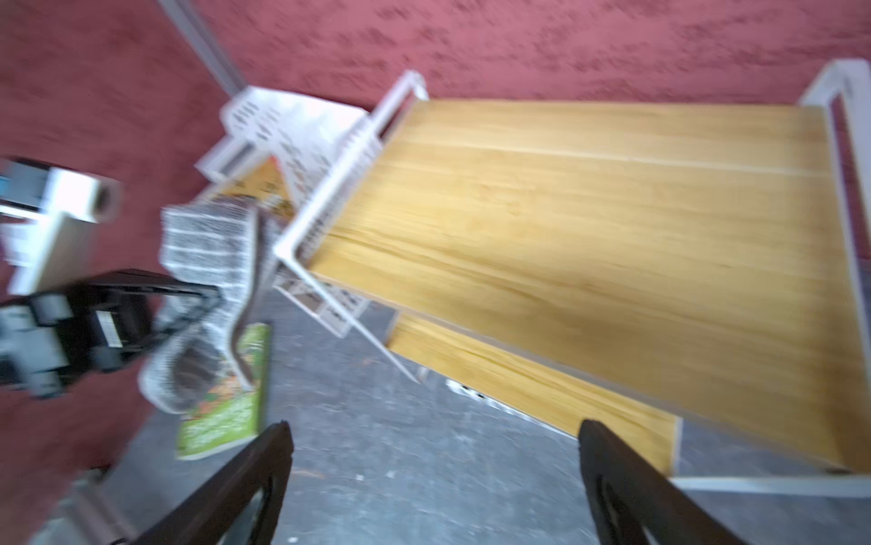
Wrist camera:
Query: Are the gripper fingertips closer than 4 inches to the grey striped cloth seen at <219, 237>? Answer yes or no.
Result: no
